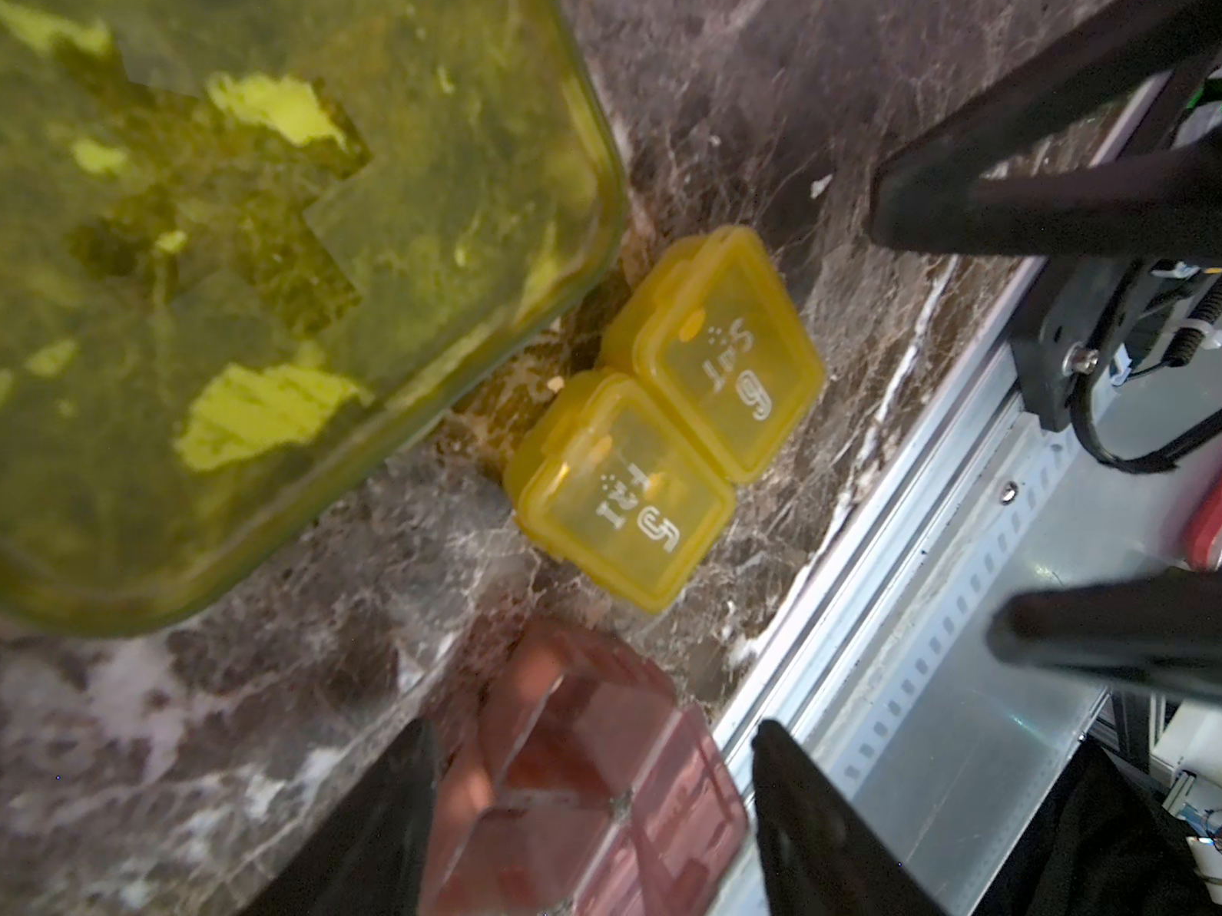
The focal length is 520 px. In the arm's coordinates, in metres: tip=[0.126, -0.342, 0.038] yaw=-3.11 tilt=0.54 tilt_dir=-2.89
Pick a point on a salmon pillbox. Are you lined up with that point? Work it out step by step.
Salmon pillbox: at (583, 793)
Going straight down, the gripper lands at: (550, 681)
Gap right in the image ≈ 0.002 m
Gap up in the image ≈ -0.023 m
Image right, in the arm's axes = (cos(yaw), sin(yaw)) = (cos(-3.11), sin(-3.11)) = (-1.000, -0.032)
Image up, in the arm's axes = (-sin(yaw), cos(yaw)) = (0.032, -1.000)
Move = gap right × image right + gap up × image up = 0.002 × (-1.000, -0.032) + (-0.023) × (0.032, -1.000) = (-0.003, 0.023) m
Target = tip + move = (0.126, -0.342) + (-0.003, 0.023) = (0.123, -0.319) m
Distance to move = √((-0.003)² + 0.023²) = 0.023 m
Lined up (within 0.02 m)? 0.023 ≥ 0.02, so no
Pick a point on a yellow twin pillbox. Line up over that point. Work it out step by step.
Yellow twin pillbox: at (661, 418)
Going straight down, the gripper lands at: (550, 681)
Gap right in the image ≈ 0.016 m
Gap up in the image ≈ 0.056 m
Image right, in the arm's axes = (cos(yaw), sin(yaw)) = (cos(-3.11), sin(-3.11)) = (-1.000, -0.032)
Image up, in the arm's axes = (-sin(yaw), cos(yaw)) = (0.032, -1.000)
Move = gap right × image right + gap up × image up = 0.016 × (-1.000, -0.032) + 0.056 × (0.032, -1.000) = (-0.014, -0.057) m
Target = tip + move = (0.126, -0.342) + (-0.014, -0.057) = (0.112, -0.399) m
Distance to move = √((-0.014)² + (-0.057)²) = 0.059 m
Lined up before moving (within 0.02 m)? 0.059 ≥ 0.02, so no
